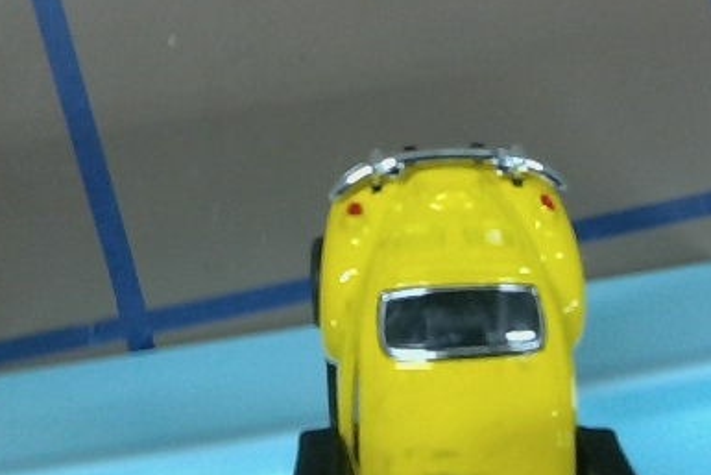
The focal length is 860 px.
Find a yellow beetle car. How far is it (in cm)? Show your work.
Pixel: (445, 267)
Edges: (331, 380), (573, 380)
Size in pixels = 573 - 331 = 242 px
True size ~ 4.1 cm
Depth = focal length * true size / size in pixels = 860 * 4.1 / 242 = 14.6 cm
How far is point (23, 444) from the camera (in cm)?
25.4
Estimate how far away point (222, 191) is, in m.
0.318
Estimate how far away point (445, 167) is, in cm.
15.6
